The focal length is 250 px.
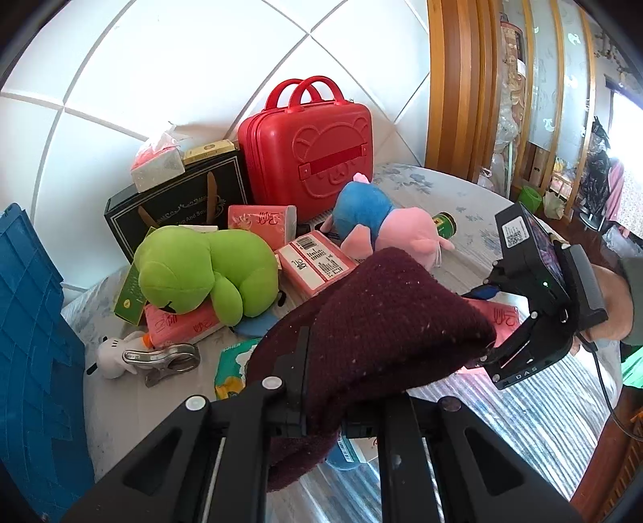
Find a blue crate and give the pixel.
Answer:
(32,322)

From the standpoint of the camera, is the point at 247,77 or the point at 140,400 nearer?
the point at 140,400

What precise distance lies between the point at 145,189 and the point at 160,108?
0.733 feet

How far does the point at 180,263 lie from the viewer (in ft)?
0.788

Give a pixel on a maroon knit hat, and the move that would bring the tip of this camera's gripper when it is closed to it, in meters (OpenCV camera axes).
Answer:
(386, 318), offset (0.020, -0.021, -0.058)

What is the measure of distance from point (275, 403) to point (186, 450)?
3.4 cm

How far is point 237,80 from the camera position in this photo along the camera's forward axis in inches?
16.00

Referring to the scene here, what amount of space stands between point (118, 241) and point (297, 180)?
35.2 centimetres

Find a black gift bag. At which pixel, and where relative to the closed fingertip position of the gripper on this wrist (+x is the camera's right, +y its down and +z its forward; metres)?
(177, 205), offset (-0.255, -0.153, 0.245)

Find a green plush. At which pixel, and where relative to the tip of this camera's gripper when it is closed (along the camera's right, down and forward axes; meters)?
(201, 270), offset (-0.137, -0.037, 0.131)

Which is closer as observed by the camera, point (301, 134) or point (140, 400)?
point (140, 400)

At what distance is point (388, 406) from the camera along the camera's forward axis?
67mm

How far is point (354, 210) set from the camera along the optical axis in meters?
0.350

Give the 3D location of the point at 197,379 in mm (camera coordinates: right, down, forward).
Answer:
(-165, 143, 278)

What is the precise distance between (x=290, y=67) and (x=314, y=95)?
11.1cm

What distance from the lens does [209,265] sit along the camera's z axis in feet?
0.899

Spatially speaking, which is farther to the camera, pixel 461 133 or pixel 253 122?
pixel 461 133

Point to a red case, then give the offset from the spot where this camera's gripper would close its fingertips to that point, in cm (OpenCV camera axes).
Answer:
(314, 153), offset (-1.2, -25.4, 28.9)

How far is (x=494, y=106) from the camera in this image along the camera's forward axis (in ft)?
2.332

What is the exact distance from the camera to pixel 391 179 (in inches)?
26.74

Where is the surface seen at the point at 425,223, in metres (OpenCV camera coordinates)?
(0.140, -0.065, 0.304)

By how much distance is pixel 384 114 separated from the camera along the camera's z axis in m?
0.672
